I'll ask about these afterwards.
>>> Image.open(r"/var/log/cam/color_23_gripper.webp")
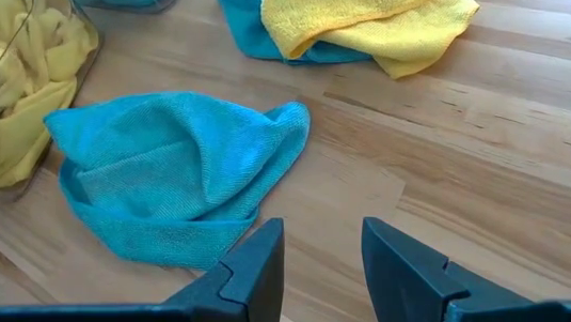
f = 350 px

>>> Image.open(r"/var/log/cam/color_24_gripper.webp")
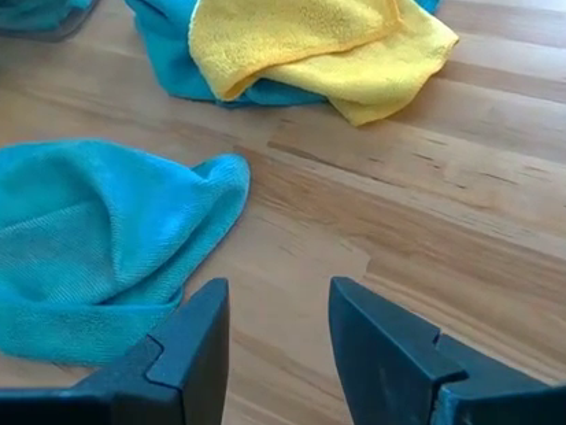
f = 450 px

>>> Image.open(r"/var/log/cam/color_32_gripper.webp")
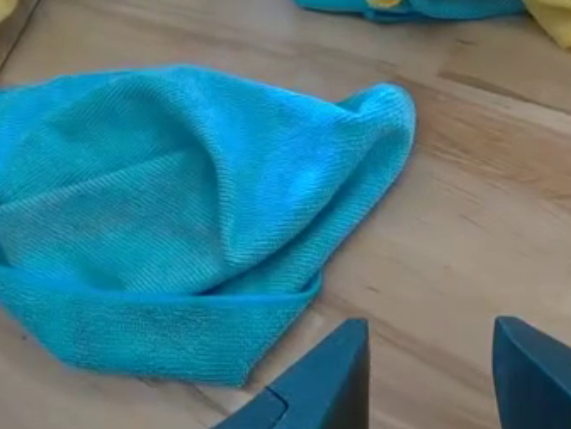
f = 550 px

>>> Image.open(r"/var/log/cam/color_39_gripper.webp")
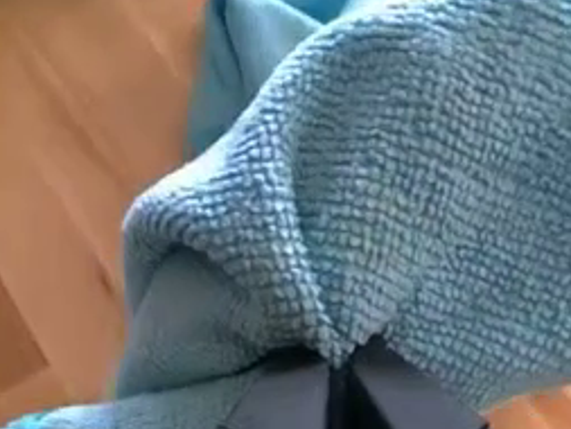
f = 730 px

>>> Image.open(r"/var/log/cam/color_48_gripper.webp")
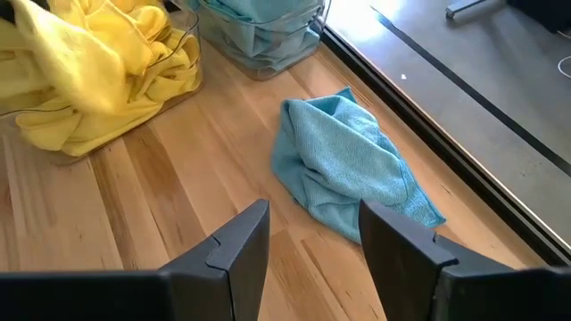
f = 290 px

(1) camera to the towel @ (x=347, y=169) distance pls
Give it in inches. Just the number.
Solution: 13.5
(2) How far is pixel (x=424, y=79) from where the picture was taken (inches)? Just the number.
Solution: 69.4
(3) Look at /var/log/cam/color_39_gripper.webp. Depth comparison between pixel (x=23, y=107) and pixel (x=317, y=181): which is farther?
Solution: pixel (x=23, y=107)
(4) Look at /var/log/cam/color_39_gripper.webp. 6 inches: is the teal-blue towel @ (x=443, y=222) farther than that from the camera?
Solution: no
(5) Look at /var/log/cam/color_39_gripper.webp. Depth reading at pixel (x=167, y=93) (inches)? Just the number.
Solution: 16.0
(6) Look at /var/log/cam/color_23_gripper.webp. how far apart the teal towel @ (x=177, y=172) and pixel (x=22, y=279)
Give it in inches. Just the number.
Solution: 7.3
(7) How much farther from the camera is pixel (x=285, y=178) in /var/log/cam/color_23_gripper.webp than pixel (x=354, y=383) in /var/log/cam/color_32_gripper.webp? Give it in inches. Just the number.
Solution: 8.3
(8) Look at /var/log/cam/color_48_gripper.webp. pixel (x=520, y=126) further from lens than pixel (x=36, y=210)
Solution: yes
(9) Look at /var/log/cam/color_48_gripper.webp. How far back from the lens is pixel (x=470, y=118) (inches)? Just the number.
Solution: 63.3
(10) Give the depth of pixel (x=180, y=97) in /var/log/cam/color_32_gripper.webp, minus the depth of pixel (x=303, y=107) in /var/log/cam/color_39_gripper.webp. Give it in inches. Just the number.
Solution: 6.9
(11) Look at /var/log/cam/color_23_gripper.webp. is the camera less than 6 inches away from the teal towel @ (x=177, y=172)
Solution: no
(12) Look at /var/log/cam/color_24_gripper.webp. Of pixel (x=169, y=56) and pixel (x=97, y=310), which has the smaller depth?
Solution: pixel (x=97, y=310)
